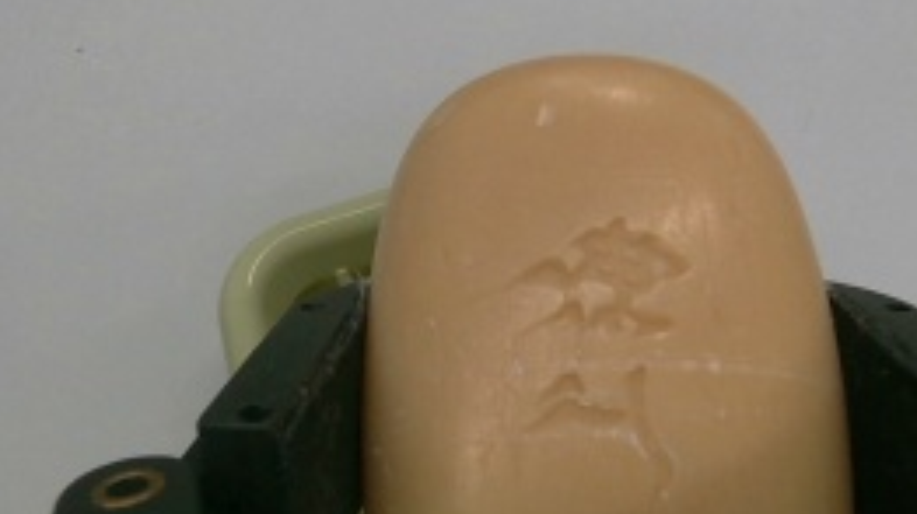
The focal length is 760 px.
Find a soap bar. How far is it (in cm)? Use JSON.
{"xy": [610, 445], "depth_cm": 7.5}
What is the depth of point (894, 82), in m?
0.217
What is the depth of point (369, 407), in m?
0.086
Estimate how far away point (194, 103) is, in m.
0.217
